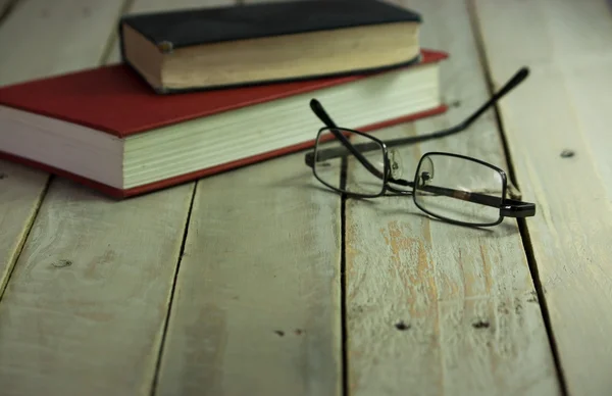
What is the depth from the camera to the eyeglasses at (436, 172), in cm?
94.8
